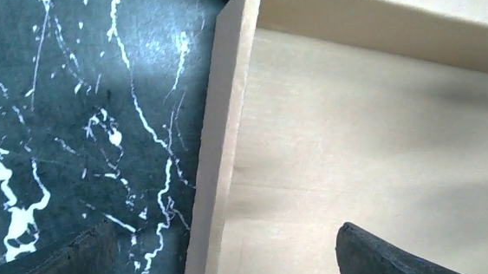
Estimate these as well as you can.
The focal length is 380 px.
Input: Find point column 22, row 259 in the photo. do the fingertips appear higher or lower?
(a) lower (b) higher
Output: (b)
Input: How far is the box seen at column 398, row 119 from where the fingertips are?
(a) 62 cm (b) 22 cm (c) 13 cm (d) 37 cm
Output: (c)
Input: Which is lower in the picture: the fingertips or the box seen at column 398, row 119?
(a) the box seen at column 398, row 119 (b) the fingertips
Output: (b)
